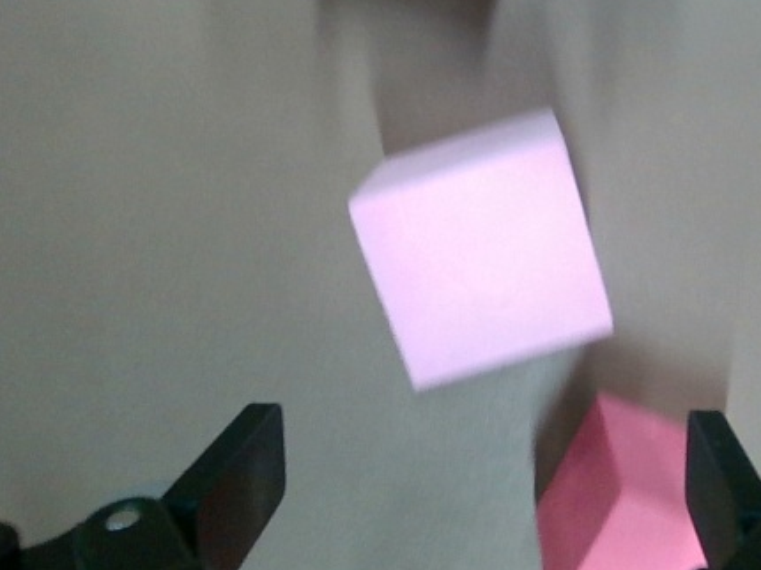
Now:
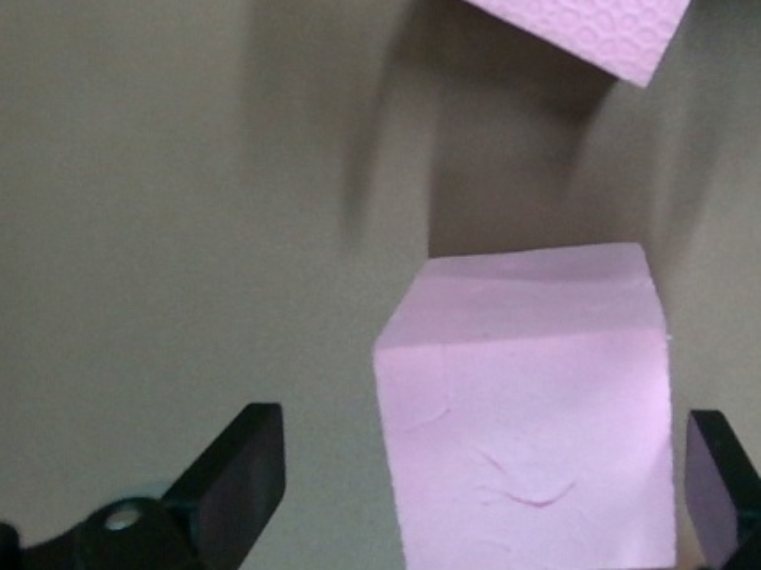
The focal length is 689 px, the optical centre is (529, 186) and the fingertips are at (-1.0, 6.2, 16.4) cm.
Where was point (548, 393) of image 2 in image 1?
[486, 214]
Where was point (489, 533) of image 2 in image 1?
[466, 336]
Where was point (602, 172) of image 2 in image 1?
[508, 59]
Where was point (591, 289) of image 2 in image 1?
[507, 131]
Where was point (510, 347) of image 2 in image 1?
[450, 178]
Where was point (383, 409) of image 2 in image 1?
[365, 251]
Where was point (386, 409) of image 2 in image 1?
[367, 249]
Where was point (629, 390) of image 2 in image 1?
[547, 198]
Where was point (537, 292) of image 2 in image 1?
[469, 148]
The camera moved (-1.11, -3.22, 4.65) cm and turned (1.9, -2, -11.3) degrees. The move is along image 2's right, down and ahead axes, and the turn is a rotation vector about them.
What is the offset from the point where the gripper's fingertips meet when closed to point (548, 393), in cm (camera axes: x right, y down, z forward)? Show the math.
In image 1: (486, 214)
Lens distortion: small
Without the rotation = (486, 214) rotated by (-1.9, 2, 11.3) degrees = (503, 230)
Shift in y = 230 - 393 = -163 px
Pixels from centre = 230 - 186 = 44 px
Depth = (focal length * move down - pixels from centre * move ahead) / shift = (689 * (-3.22) - 44 * 4.65) / (-163) = (-2218.58 - 204.6) / (-163) = -2423.18 / (-163) = 14.9 cm
Right of the camera = (x - centre x) * depth / focal length = (548 - 529) * 14.9 / 689 = 0.4 cm
Down from the camera = (y - centre y) * depth / focal length = (393 - 186) * 14.9 / 689 = 4.5 cm
From the fingertips = (right, down, depth) - fingertips = (0.4, 4.5, 14.9) - (-1.0, 6.2, 16.4) = (1.4, -1.7, -1.5) cm
Is that point where the fingertips would close? no
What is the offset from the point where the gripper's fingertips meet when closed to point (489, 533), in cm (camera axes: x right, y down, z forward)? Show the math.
In image 1: (466, 336)
Lens distortion: small
Without the rotation = (466, 336) rotated by (-1.9, 2, 11.3) degrees = (459, 346)
Shift in y = 346 - 533 = -187 px
Pixels from centre = 346 - 186 = 160 px
Depth = (focal length * move down - pixels from centre * move ahead) / shift = (689 * (-3.22) - 160 * 4.65) / (-187) = (-2218.58 - 744) / (-187) = -2962.58 / (-187) = 15.8 cm
Right of the camera = (x - centre x) * depth / focal length = (489 - 529) * 15.8 / 689 = -0.9 cm
Down from the camera = (y - centre y) * depth / focal length = (533 - 186) * 15.8 / 689 = 8.0 cm
From the fingertips = (right, down, depth) - fingertips = (-0.9, 8.0, 15.8) - (-1.0, 6.2, 16.4) = (0.1, 1.8, -0.6) cm
Is that point where the fingertips would close? maybe
